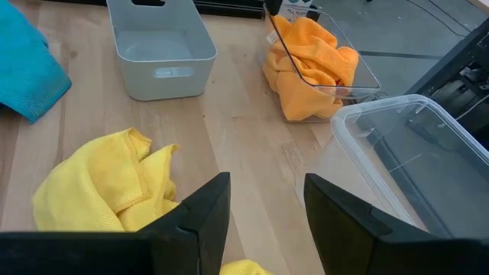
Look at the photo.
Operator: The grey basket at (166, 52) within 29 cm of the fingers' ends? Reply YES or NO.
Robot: NO
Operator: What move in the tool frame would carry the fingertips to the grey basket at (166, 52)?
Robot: 15.8 cm to the left, then 4.5 cm up, then 38.6 cm forward
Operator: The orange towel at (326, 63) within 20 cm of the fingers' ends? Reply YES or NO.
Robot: NO
